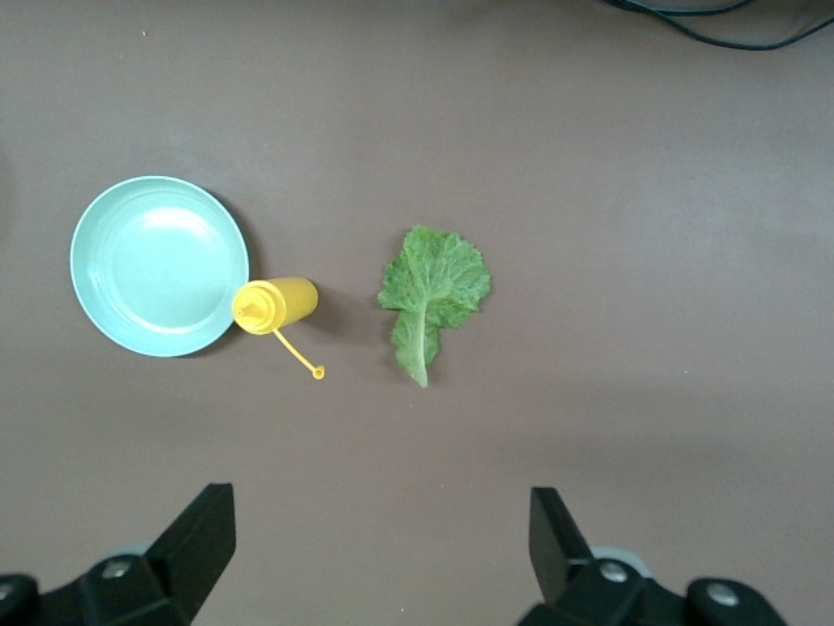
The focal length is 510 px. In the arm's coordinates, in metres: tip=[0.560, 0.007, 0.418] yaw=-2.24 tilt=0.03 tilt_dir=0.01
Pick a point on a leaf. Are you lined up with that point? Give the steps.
Leaf: at (435, 281)
Where the gripper would land: (414, 337)
Offset right in the picture ≈ 0.024 m
Offset up in the picture ≈ 0.061 m
Picture right, in the arm's axes = (cos(yaw), sin(yaw)) = (cos(-2.24), sin(-2.24)) = (-0.620, -0.784)
Picture up, in the arm's axes = (-sin(yaw), cos(yaw)) = (0.784, -0.620)
Move = offset right × picture right + offset up × picture up = 0.024 × (-0.620, -0.784) + 0.061 × (0.784, -0.620) = (0.033, -0.057) m
Target = tip + move = (0.560, 0.007) + (0.033, -0.057) = (0.593, -0.050) m
Distance to move = √(0.033² + (-0.057)²) = 0.066 m
Lined up (within 0.02 m)? 0.066 ≥ 0.02, so no
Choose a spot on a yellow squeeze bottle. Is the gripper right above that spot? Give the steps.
Yellow squeeze bottle: at (267, 305)
Where the gripper would land: (414, 337)
Offset right in the picture ≈ -0.120 m
Offset up in the picture ≈ 0.045 m
Picture right, in the arm's axes = (cos(yaw), sin(yaw)) = (cos(-2.24), sin(-2.24)) = (-0.620, -0.784)
Picture up, in the arm's axes = (-sin(yaw), cos(yaw)) = (0.784, -0.620)
Move = offset right × picture right + offset up × picture up = -0.120 × (-0.620, -0.784) + 0.045 × (0.784, -0.620) = (0.110, 0.066) m
Target = tip + move = (0.560, 0.007) + (0.110, 0.066) = (0.670, 0.073) m
Distance to move = √(0.110² + 0.066²) = 0.128 m
Lined up (within 0.02 m)? 0.128 ≥ 0.02, so no
